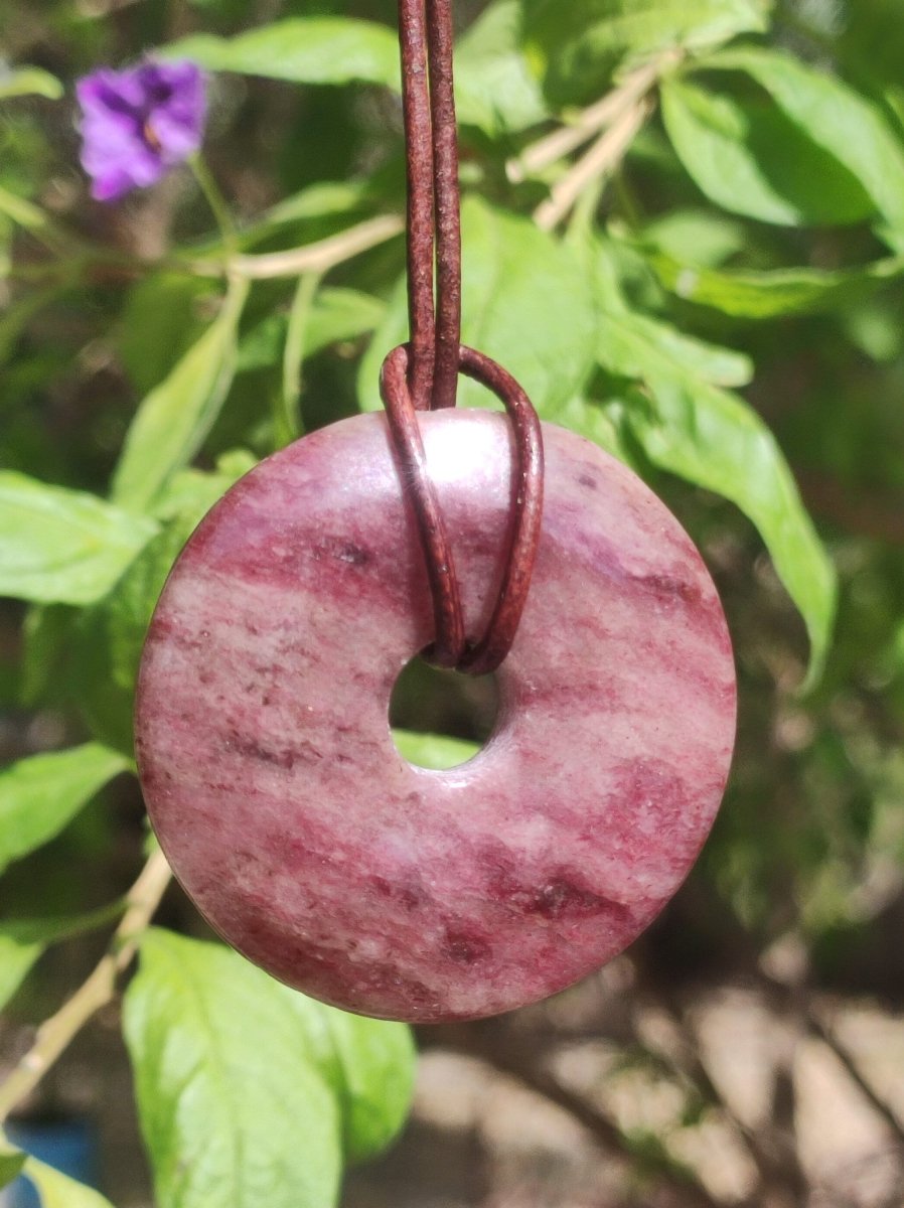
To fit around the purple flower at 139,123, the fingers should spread 1.8 cm.
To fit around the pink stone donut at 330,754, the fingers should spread 4.5 cm.
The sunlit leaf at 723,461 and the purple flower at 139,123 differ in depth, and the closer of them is the sunlit leaf.
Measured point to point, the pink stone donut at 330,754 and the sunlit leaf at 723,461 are 5.8 cm apart.
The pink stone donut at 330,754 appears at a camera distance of 13.0 cm.
